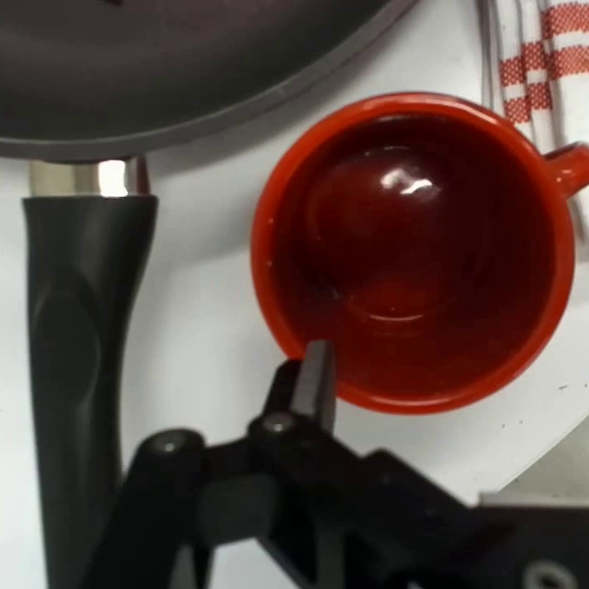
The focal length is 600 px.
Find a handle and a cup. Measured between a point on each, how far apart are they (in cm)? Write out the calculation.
Handle: at (574, 166), depth ≈ 18.5 cm
Cup: at (411, 254), depth ≈ 24.1 cm
Gap across the image ≈ 5.3 cm
Depth gap = 24.1 - 18.5 = 5.6 cm
Total distance = √(gap across the image² + depth gap²) = √(5.3² + 5.6²) = 7.7 cm
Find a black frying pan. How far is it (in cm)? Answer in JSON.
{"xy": [83, 83], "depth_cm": 22.3}
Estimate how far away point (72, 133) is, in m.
0.189
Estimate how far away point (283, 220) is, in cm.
17.9
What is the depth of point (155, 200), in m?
0.201
